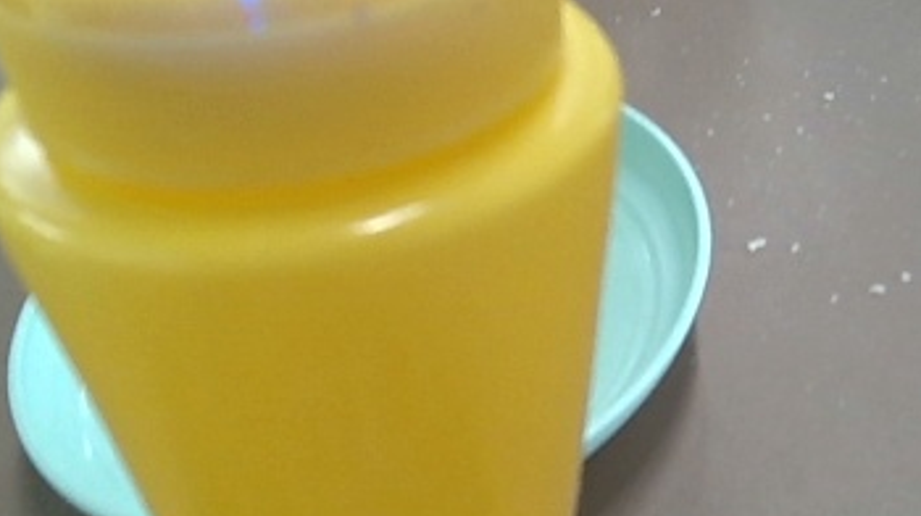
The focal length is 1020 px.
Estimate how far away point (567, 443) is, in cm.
8.3
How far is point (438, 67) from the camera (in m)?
0.061
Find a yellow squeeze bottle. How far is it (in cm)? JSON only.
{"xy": [298, 143], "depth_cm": 5.9}
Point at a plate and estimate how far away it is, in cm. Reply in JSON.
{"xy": [661, 227], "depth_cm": 29.6}
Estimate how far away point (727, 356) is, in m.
0.278
